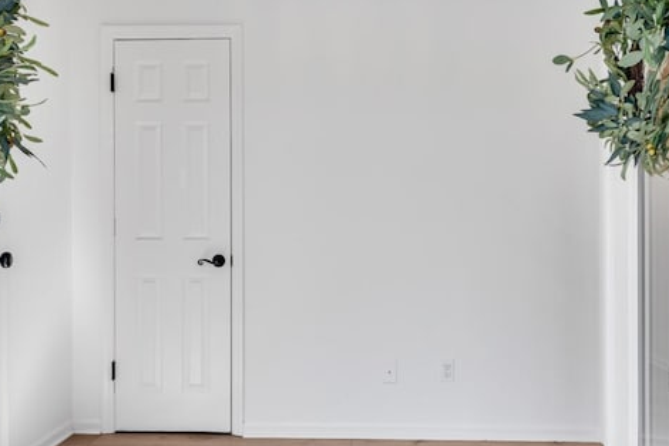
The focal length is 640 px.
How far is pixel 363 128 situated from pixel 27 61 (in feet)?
6.00

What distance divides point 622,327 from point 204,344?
6.79 feet

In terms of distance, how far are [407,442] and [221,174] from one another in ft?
5.60

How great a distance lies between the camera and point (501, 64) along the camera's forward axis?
3.35 metres

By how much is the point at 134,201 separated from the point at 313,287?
107 cm

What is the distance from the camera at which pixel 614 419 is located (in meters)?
2.34

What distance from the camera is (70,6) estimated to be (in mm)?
3424

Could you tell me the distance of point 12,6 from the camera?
1.86 meters

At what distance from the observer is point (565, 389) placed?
334cm

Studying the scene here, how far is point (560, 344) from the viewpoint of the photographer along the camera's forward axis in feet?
11.0

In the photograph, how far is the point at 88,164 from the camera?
3451 millimetres

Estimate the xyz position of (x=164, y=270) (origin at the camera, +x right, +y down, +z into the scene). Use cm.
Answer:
(-91, 25, 343)

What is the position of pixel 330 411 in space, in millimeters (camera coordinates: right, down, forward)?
(-19, 997, 3391)

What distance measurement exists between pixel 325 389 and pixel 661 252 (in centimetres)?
189

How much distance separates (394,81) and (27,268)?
6.70ft

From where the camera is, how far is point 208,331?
3409 millimetres

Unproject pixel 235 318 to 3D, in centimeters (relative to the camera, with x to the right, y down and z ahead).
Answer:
(-53, 51, 339)

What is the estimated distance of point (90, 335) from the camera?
3.44 meters
